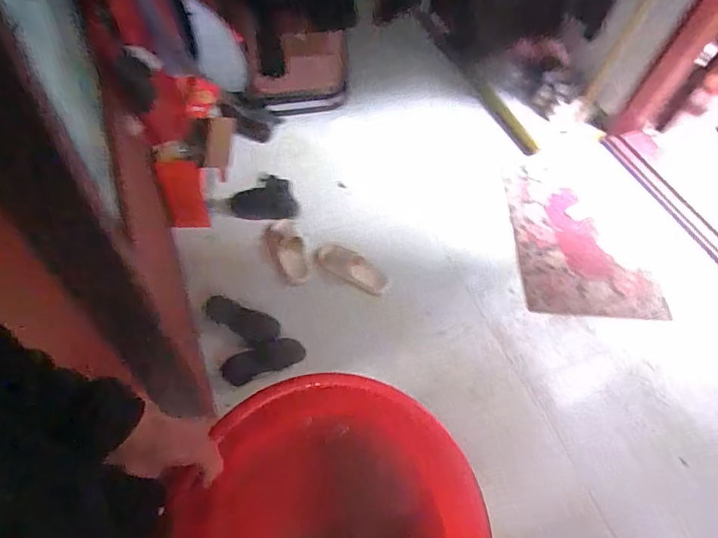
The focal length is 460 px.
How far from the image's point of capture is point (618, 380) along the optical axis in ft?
4.627

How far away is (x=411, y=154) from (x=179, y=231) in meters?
1.045

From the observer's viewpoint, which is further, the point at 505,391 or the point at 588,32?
the point at 588,32

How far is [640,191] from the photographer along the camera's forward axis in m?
1.804

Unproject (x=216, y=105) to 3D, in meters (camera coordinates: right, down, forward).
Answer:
(-0.598, -0.682, 1.915)

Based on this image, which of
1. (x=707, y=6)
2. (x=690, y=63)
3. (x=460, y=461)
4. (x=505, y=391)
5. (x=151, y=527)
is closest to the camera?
(x=151, y=527)

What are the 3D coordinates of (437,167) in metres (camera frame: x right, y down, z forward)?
(0.340, -0.443, 2.000)

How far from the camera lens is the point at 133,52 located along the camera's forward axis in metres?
0.931

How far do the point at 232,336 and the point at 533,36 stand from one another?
1814 mm

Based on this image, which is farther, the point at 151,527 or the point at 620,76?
the point at 620,76

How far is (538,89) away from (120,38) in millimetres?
1731

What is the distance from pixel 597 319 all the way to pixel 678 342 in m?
0.383

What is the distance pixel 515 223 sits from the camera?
178.1 centimetres

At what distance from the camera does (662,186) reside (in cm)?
188.1

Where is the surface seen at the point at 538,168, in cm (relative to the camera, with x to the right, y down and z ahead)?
(76.3, -42.8, 196.4)

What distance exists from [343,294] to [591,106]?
133.6 centimetres

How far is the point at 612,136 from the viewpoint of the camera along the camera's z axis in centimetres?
199.8

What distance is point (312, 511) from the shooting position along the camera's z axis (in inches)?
24.79

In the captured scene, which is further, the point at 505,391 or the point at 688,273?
the point at 688,273

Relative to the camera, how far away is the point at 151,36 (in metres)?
0.913

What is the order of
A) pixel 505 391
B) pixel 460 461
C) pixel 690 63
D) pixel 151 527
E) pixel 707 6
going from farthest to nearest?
pixel 690 63 → pixel 707 6 → pixel 505 391 → pixel 460 461 → pixel 151 527

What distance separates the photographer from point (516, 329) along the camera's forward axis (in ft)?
5.099

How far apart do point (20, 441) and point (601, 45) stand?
2138mm
